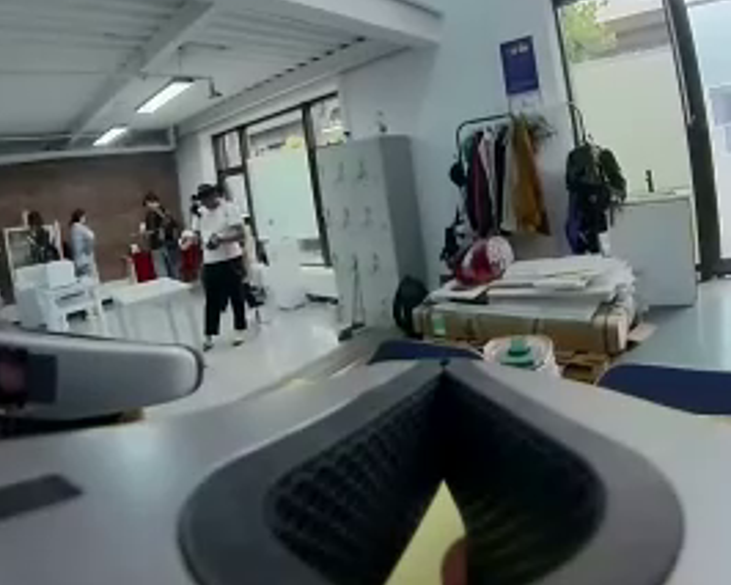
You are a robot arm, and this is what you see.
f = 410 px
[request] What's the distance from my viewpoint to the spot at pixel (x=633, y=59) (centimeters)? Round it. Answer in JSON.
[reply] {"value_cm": 243}
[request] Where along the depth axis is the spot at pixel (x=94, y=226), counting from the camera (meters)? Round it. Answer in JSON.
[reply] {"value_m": 5.94}
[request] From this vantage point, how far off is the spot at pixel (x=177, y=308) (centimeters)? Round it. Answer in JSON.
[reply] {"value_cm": 468}
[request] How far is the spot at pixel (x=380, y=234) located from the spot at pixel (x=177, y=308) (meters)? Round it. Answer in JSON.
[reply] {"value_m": 2.51}
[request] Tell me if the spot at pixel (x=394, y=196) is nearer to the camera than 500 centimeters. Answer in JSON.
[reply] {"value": true}
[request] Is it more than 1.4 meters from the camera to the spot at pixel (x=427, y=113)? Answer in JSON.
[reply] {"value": true}
